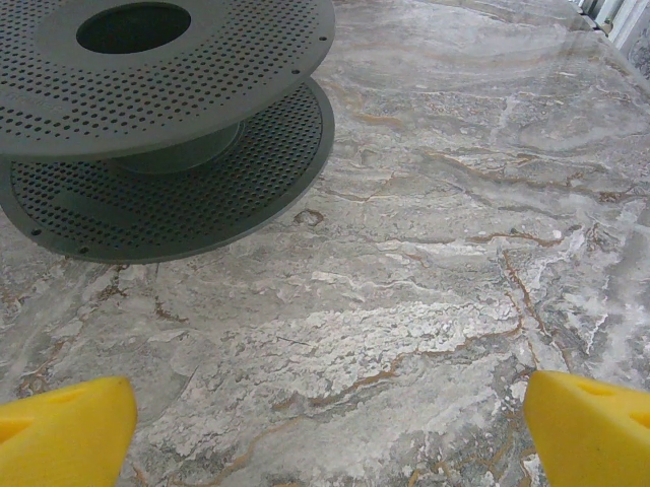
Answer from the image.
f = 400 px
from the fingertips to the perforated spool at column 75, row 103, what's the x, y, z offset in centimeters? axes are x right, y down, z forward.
(-9.8, -9.0, 5.9)
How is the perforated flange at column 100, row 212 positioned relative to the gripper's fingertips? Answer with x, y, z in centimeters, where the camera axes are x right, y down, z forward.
(-11.8, -5.2, 10.9)
